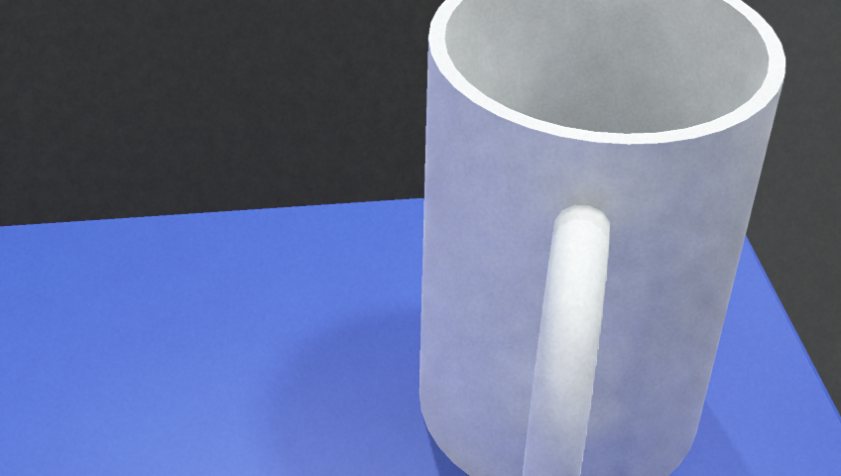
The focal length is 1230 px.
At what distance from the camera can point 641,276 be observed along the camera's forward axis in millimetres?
226

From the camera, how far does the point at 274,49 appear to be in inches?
21.30

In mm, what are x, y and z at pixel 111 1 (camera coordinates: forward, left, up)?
(516, 130, 99)

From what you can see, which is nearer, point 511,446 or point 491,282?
point 491,282

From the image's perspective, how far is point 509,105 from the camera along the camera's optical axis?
0.894ft

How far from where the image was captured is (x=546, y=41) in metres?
0.265

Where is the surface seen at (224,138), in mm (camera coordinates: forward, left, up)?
(568, 91, 46)

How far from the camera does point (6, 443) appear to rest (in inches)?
10.99

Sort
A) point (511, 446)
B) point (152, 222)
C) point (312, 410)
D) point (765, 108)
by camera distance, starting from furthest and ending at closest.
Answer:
point (152, 222) > point (312, 410) > point (511, 446) > point (765, 108)

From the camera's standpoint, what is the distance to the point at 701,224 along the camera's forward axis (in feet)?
0.731

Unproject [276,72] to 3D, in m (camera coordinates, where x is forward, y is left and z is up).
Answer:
(0.549, 0.065, 0.074)

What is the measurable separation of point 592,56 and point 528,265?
2.48 inches

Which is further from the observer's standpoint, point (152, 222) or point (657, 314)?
point (152, 222)

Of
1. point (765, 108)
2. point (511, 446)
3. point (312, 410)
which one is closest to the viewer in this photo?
point (765, 108)

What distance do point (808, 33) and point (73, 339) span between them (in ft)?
5.675

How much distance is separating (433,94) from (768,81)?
61mm

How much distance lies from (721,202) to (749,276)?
11.2cm

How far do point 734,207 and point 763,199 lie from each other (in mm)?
1368

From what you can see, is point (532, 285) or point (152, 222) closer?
point (532, 285)

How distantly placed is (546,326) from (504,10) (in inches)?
3.27

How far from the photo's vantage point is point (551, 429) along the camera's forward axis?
201 mm

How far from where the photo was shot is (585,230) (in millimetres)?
207

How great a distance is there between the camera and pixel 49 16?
517mm
